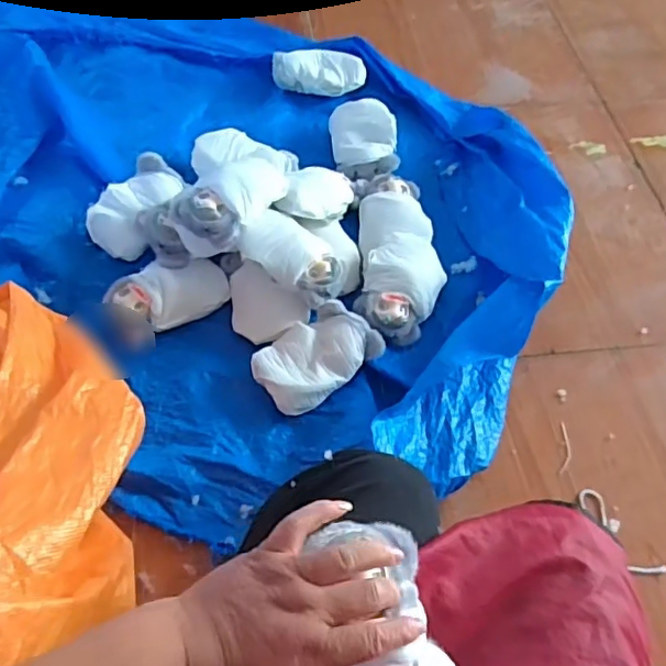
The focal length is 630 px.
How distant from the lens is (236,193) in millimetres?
910

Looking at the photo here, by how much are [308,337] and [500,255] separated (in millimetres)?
350

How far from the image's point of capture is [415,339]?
38.61 inches

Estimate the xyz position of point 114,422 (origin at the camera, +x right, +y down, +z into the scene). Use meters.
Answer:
(-0.212, 0.087, 0.609)

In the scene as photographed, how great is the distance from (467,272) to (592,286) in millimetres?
221

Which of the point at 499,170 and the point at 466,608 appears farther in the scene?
the point at 499,170

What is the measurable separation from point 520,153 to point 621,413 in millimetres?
475

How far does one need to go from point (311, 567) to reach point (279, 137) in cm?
97.4

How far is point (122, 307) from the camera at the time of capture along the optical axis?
36.39 inches

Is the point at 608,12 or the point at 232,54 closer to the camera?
the point at 232,54

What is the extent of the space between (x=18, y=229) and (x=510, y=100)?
0.986m

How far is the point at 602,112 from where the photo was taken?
50.84 inches

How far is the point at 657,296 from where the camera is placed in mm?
1068

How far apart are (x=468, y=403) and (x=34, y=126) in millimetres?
922

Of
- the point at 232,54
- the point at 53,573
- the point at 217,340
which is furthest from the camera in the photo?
the point at 232,54

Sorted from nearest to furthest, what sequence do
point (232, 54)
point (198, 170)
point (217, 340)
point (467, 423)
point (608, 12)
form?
point (467, 423) < point (217, 340) < point (198, 170) < point (232, 54) < point (608, 12)

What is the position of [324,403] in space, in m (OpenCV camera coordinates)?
(-0.012, 0.103, 0.911)

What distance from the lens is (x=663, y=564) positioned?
0.818 metres

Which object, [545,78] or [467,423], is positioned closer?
[467,423]

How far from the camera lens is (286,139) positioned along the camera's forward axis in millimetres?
1198

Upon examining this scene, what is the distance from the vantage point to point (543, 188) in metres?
1.045

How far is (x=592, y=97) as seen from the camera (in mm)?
1316

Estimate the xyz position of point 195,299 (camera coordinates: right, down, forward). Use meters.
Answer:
(-0.212, -0.051, 0.960)
